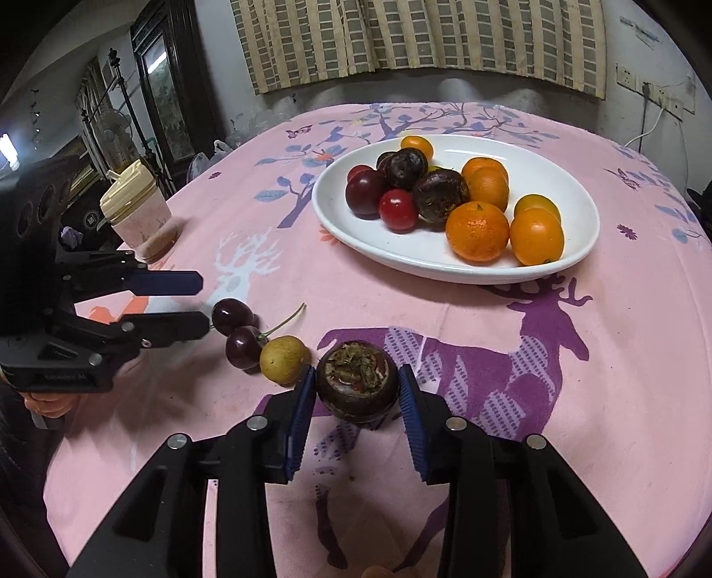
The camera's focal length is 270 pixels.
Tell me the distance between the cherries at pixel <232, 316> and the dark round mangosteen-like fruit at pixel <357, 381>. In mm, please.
98 mm
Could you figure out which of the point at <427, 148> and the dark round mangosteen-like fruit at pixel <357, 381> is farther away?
the point at <427, 148>
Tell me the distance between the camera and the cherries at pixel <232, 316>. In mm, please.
161 mm
